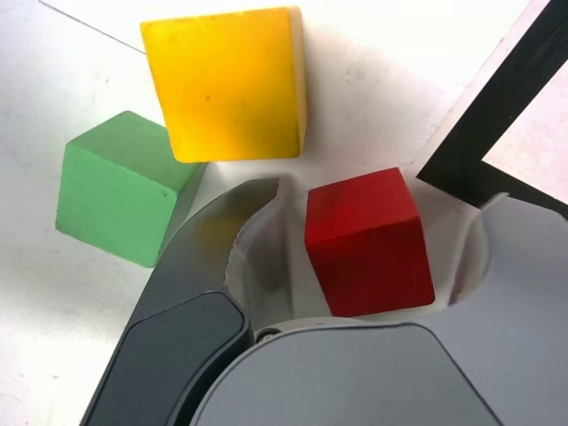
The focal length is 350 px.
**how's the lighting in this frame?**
It's bright, with the white surface looking close to washed out in places.

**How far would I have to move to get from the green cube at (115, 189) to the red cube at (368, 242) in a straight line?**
Roughly 3 inches

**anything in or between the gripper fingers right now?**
Yes, a red cube is between the fingers, though it's not clear whether it's actually gripped.

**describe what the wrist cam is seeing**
A grey and black gripper is over a white surface with a red cube between its fingers, yellow and green cubes off to the upper left, and black strips on the right.

